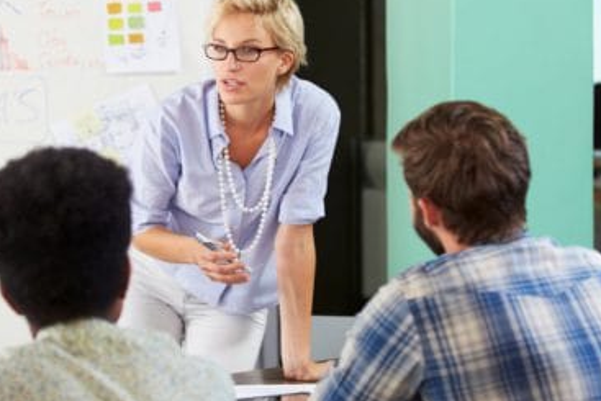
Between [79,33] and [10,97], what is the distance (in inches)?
11.0

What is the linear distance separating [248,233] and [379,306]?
1.50 metres

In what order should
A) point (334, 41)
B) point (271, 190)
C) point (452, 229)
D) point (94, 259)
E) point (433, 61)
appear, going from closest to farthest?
point (94, 259), point (452, 229), point (271, 190), point (433, 61), point (334, 41)

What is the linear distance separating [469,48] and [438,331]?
236 centimetres

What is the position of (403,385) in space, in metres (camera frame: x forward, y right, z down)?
(2.19, 0.14, 0.25)

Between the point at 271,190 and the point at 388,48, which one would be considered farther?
the point at 388,48

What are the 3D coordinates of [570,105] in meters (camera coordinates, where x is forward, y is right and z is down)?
(4.61, 0.78, -0.27)

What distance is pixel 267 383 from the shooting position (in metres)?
3.06

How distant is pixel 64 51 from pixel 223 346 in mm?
1352

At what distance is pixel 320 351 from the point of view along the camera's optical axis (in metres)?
3.93

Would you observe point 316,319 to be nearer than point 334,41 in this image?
Yes

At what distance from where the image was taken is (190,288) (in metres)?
3.69

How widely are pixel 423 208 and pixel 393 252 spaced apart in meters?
2.57

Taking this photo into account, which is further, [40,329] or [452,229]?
[452,229]

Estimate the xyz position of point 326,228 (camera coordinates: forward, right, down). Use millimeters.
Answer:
(5446, 90, 95)

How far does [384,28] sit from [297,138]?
1789mm

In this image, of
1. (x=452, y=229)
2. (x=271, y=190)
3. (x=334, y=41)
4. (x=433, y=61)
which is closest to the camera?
(x=452, y=229)

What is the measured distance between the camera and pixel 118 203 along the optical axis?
1.89 meters

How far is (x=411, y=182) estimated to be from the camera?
225cm

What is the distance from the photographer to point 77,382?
1.82 metres

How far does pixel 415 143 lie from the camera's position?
7.38 feet

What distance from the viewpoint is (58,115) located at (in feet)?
15.4

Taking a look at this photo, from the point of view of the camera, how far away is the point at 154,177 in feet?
11.9
